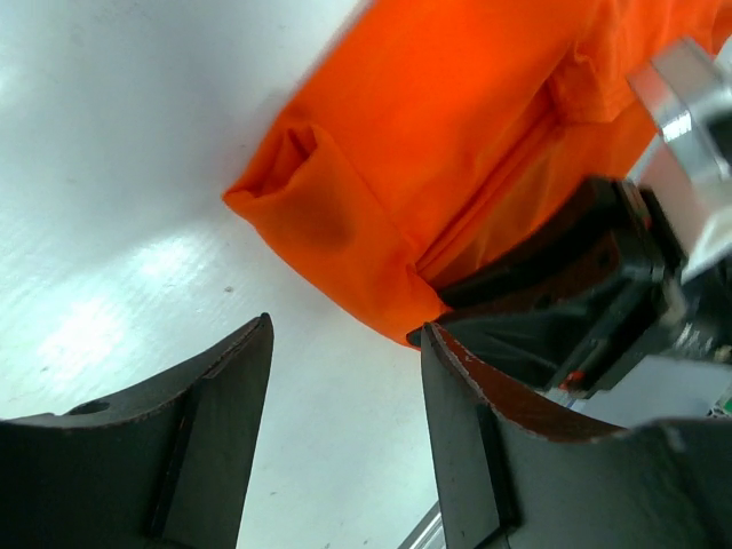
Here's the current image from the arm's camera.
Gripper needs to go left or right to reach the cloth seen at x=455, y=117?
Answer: right
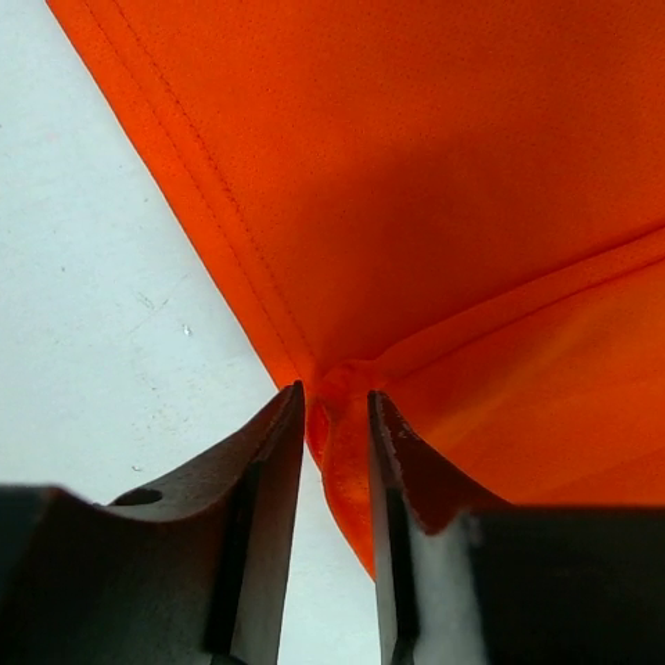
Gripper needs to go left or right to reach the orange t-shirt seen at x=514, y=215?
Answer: right
